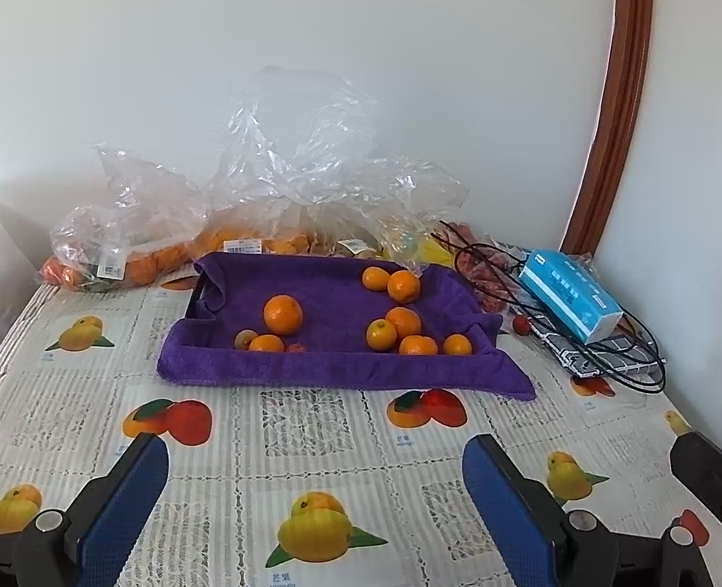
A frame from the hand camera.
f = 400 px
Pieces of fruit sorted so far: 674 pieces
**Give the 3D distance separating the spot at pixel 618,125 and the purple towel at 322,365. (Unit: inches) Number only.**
28.3

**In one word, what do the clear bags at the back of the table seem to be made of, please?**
Plastic

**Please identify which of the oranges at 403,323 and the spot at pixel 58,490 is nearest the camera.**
spot at pixel 58,490

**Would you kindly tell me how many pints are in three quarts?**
Six pints

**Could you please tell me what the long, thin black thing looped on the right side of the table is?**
It looks like a black cable.

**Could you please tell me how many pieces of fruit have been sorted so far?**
674 pieces

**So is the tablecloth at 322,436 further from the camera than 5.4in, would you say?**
yes

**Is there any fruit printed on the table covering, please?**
Yes, there is.

